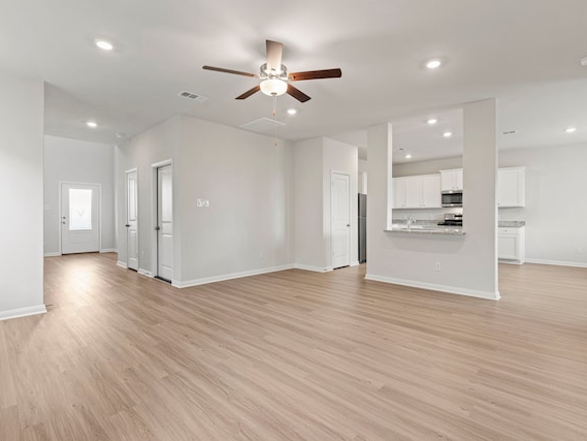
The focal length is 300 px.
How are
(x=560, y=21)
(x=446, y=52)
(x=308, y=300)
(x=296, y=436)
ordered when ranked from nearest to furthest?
(x=296, y=436), (x=560, y=21), (x=446, y=52), (x=308, y=300)

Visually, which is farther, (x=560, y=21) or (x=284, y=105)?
(x=284, y=105)

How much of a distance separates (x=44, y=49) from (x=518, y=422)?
4.90 metres

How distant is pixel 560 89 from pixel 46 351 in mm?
6456

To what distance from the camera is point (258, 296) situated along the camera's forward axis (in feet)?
14.8

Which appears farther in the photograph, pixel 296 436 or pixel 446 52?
pixel 446 52

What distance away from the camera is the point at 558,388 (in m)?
2.06

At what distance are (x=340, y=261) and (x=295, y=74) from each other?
16.0 feet

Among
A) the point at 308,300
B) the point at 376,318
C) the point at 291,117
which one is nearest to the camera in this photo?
the point at 376,318

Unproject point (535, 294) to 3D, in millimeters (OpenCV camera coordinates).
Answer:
(3647, 1116, 4442)

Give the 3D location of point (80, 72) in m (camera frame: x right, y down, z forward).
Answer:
(-2.43, -1.69, 3.53)

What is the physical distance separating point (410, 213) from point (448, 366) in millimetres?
7543

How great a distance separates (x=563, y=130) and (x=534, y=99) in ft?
7.82

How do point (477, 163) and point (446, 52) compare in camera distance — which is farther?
point (477, 163)

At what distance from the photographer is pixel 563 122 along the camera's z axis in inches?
207

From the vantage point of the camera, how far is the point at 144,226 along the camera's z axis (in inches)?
243

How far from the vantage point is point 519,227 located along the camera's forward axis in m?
7.08

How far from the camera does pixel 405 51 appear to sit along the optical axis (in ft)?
9.75

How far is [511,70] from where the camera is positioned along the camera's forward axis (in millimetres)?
3345

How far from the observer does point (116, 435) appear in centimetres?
170

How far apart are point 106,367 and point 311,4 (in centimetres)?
328

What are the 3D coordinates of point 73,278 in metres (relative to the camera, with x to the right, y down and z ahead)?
(-4.21, 1.11, 5.92)

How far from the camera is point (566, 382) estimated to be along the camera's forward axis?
2.14m
